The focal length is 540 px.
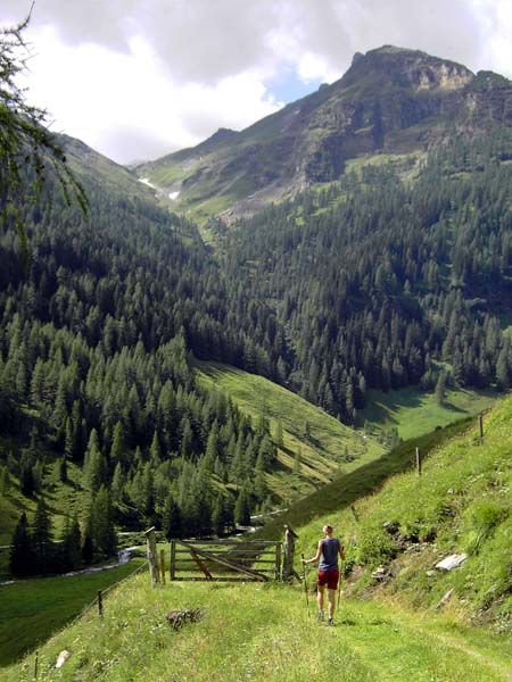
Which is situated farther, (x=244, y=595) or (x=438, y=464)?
(x=438, y=464)

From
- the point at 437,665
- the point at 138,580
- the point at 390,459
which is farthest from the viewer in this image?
the point at 390,459

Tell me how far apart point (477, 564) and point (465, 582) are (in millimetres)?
724

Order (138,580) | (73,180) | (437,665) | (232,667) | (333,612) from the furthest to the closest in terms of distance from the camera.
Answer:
1. (138,580)
2. (333,612)
3. (232,667)
4. (437,665)
5. (73,180)

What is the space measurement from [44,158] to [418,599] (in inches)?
723

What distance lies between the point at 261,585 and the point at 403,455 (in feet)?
88.8

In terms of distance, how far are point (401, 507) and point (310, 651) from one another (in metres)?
12.9

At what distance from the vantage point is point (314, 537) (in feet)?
100

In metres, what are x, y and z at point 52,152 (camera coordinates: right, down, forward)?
(-3.65, -3.38, 9.69)

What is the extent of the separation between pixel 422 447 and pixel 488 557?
89.3 ft

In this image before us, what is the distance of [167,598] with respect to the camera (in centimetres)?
2198

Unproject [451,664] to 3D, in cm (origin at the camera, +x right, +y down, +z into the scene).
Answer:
(436, 723, 1205)

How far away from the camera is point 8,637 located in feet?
162

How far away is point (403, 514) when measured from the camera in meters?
24.3

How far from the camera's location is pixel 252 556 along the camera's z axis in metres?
42.2

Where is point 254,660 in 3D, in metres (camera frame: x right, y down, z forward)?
(-0.04, 8.44, 14.21)

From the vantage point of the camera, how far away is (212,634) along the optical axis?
17.2 meters

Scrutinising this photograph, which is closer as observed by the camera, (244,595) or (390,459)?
(244,595)

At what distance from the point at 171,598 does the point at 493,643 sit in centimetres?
1249

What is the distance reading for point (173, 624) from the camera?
1941 cm

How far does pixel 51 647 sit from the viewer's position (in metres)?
27.5

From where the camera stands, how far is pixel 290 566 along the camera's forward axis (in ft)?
79.7

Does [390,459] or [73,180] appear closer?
[73,180]
